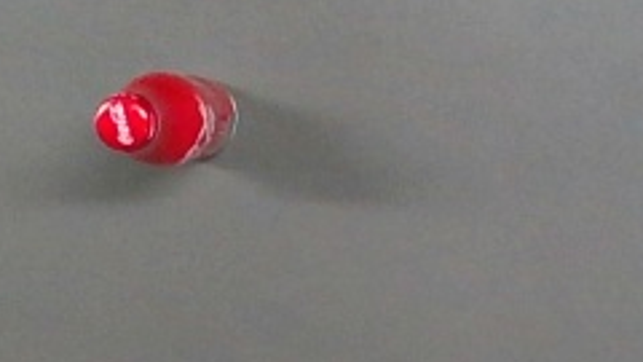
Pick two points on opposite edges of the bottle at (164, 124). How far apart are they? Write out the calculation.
Real size: about 4.8 cm
Edges: (164, 73), (164, 164)
Apparent size = 164 - 73 = 91 px
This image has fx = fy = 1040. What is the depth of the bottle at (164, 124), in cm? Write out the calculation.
Depth = focal length * real size / apparent size = 1040 * 4.8 / 91 = 54.9 cm
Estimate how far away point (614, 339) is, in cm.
68.9
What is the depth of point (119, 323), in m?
0.696
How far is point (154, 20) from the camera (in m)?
0.669
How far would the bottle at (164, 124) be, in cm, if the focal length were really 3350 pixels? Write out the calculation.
Depth = focal length * real size / apparent size = 3350 * 4.8 / 91 = 176.7 cm
